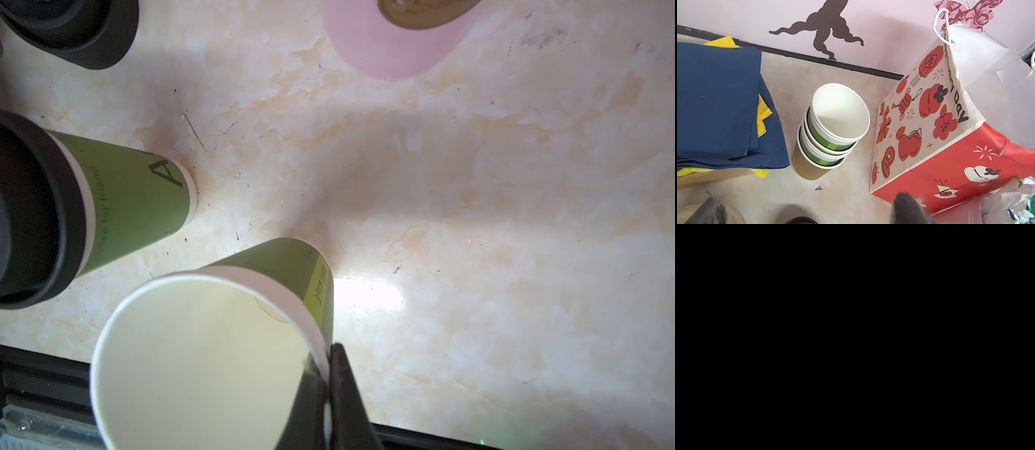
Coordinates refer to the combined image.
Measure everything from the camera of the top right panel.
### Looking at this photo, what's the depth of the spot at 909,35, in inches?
26.9in.

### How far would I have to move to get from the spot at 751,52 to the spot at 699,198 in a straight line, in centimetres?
24.7cm.

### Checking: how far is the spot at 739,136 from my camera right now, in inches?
14.8in.

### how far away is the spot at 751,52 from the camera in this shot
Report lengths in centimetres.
44.0cm.

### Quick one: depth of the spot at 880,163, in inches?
19.5in.

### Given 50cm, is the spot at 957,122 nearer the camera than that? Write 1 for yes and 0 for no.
1

